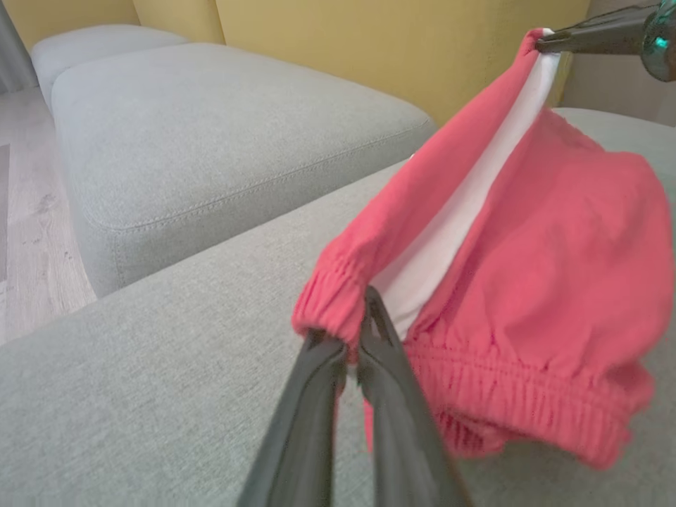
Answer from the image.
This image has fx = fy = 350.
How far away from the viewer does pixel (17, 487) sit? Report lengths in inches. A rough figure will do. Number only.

5

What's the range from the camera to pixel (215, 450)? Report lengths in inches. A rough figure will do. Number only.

6

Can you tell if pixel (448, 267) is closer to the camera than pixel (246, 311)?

Yes

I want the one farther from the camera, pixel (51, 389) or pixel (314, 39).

pixel (314, 39)

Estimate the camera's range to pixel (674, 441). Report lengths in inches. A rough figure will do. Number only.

5

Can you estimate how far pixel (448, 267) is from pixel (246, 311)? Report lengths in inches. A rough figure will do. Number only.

5

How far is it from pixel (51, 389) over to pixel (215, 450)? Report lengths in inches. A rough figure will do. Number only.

4

